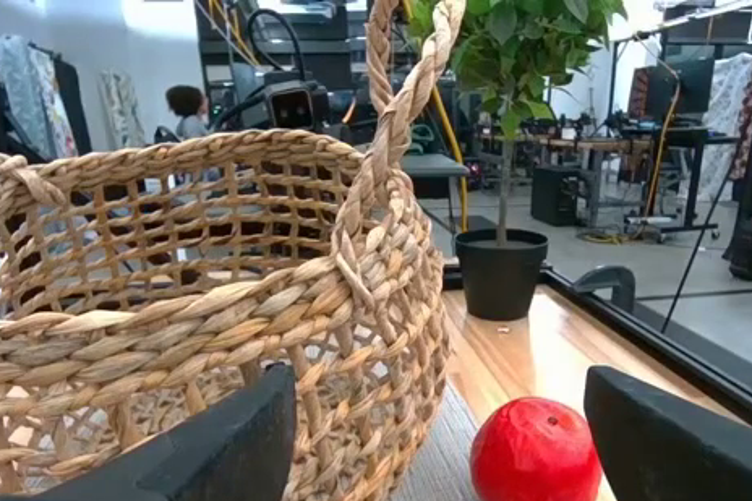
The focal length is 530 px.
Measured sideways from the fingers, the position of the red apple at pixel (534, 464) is 6.5 centimeters right.
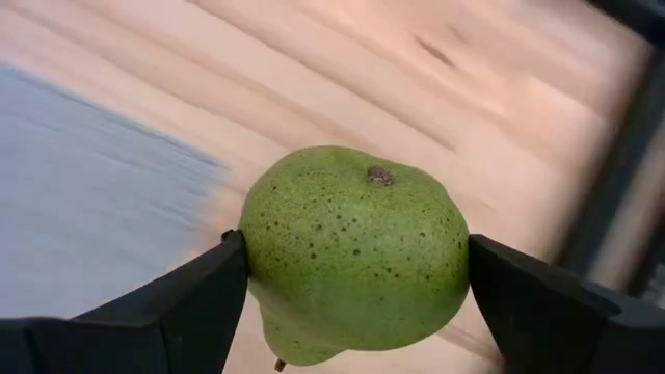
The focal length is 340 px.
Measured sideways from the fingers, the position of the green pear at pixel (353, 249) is 0.4 centimeters left.
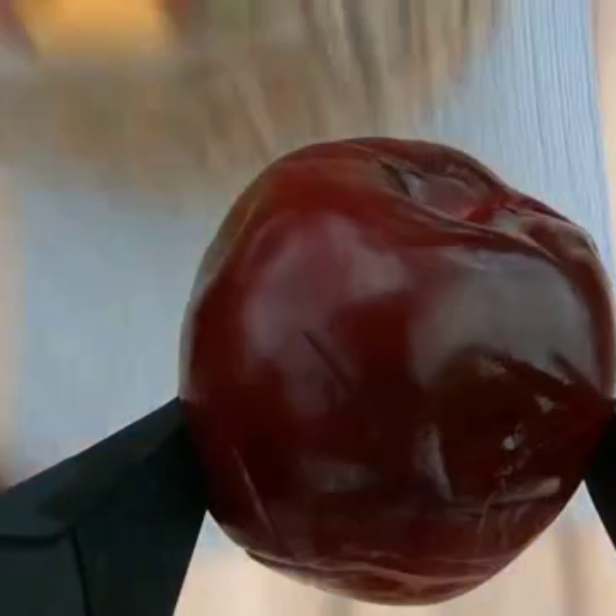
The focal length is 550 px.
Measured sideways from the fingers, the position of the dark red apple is 0.4 centimeters left.
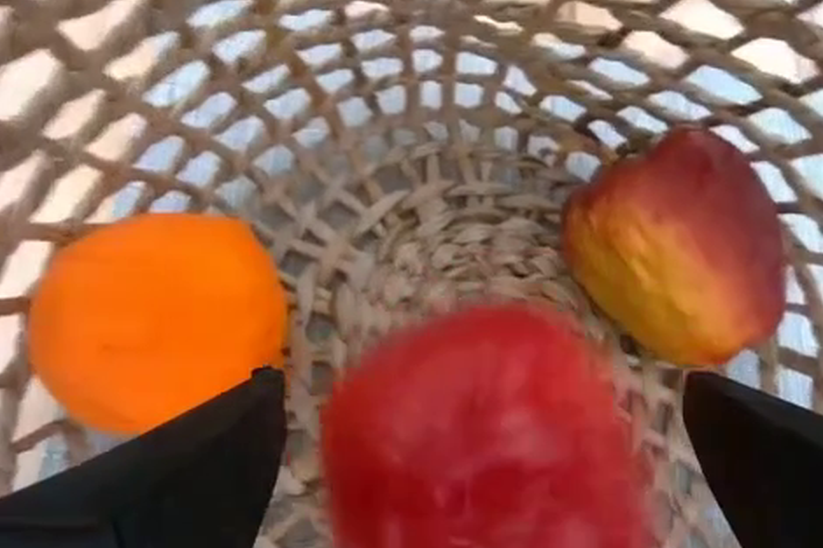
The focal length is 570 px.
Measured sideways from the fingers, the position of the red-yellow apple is 7.1 centimeters right.
